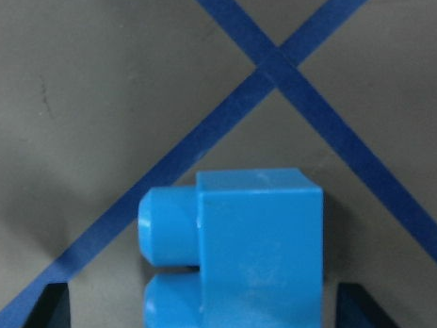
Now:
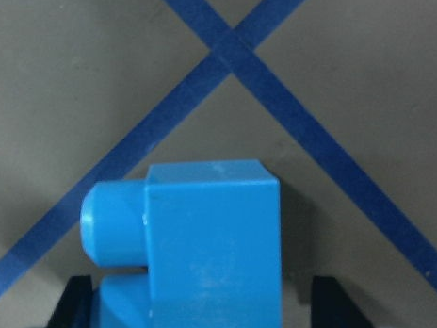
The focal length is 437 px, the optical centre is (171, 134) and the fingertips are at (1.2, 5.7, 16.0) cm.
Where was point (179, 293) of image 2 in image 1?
[228, 291]
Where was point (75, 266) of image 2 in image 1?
[126, 264]
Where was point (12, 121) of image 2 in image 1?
[73, 130]
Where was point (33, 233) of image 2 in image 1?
[90, 233]
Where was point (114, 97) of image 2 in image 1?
[166, 109]
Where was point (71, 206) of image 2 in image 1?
[124, 209]
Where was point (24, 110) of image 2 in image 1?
[85, 120]
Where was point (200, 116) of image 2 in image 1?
[245, 127]
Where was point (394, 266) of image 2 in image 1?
[424, 270]
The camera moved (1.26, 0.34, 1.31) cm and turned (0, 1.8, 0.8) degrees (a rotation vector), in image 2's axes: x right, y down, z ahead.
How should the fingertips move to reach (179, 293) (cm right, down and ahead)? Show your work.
Same point in image 1: (228, 291)
Lens distortion: small
With the camera's turn undone = (228, 291) rotated by (0, -1.8, -0.8) degrees = (216, 290)
Shift in x = 216 - 179 = 37 px
Pixels from centre = 216 - 171 = 45 px
Depth = (focal length · move right - pixels from centre · move ahead) / shift = (437 · 1.26 - 45 · 1.31) / 37 = (550.62 - 58.95) / 37 = 491.67 / 37 = 13.3 cm
Right of the camera = (x - centre x) · depth / focal length = (179 - 171) · 13.3 / 437 = 0.2 cm
Down from the camera = (y - centre y) · depth / focal length = (293 - 134) · 13.3 / 437 = 4.8 cm
From the fingertips = (right, down, depth) - fingertips = (0.2, 4.8, 13.3) - (1.2, 5.7, 16.0) = (-1.0, -0.9, -2.7) cm
Would closing now pinch that exact spot? maybe
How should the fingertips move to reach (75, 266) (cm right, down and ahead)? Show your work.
Same point in image 1: (126, 264)
Lens distortion: small
With the camera's turn undone = (126, 264) rotated by (0, -1.8, -0.8) degrees = (114, 265)
Shift in x = 114 - 75 = 39 px
Pixels from centre = 114 - 171 = -57 px
Depth = (focal length · move right - pixels from centre · move ahead) / shift = (437 · 1.26 - (-57) · 1.31) / 39 = (550.62 - (-74.67)) / 39 = 625.29 / 39 = 16.0 cm
Right of the camera = (x - centre x) · depth / focal length = (75 - 171) · 16.0 / 437 = -3.5 cm
Down from the camera = (y - centre y) · depth / focal length = (266 - 134) · 16.0 / 437 = 4.8 cm
From the fingertips = (right, down, depth) - fingertips = (-3.5, 4.8, 16.0) - (1.2, 5.7, 16.0) = (-4.7, -0.9, 0.0) cm
Would closing now pinch that exact spot? maybe
